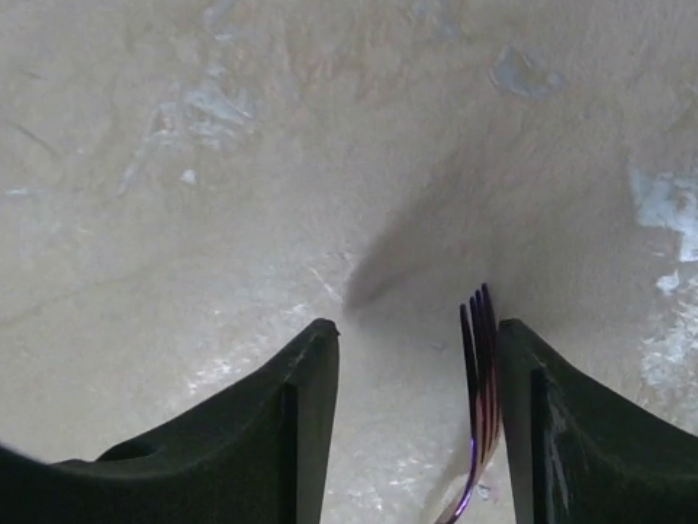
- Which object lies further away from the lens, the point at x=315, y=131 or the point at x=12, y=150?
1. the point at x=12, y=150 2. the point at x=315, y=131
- 1.
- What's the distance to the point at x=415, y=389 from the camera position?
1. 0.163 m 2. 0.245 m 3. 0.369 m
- 1.
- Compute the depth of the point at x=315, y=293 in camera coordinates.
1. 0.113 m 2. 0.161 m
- 2.
